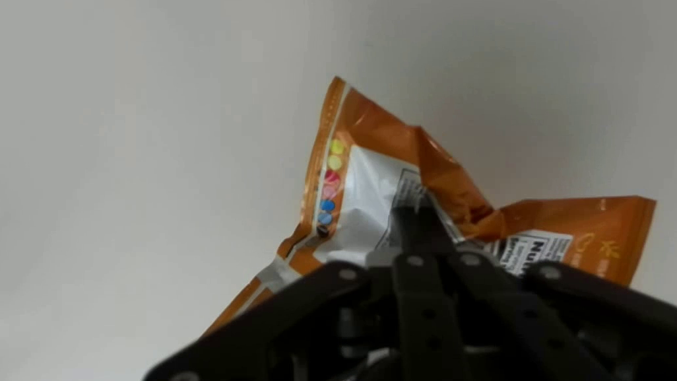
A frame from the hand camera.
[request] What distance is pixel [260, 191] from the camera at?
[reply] It's 26.0cm away.
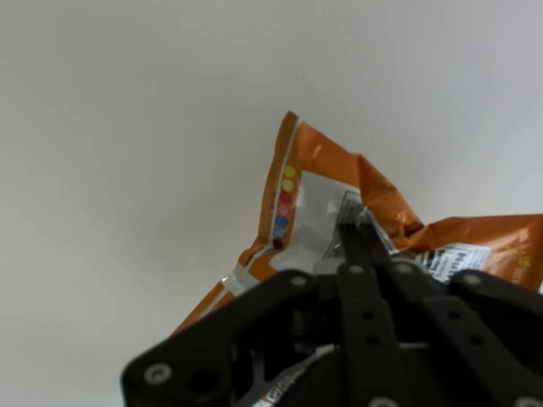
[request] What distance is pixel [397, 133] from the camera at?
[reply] It's 22.5cm away.
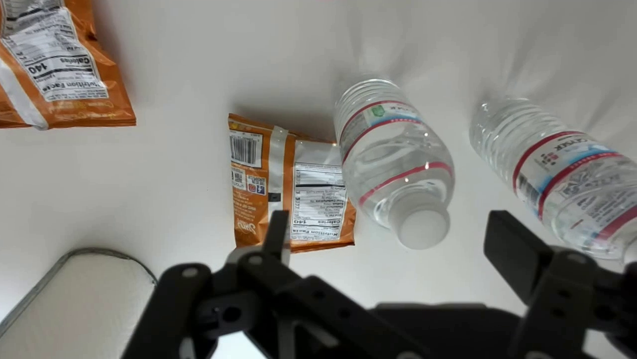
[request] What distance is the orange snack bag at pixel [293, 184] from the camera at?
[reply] It's 34.5cm away.
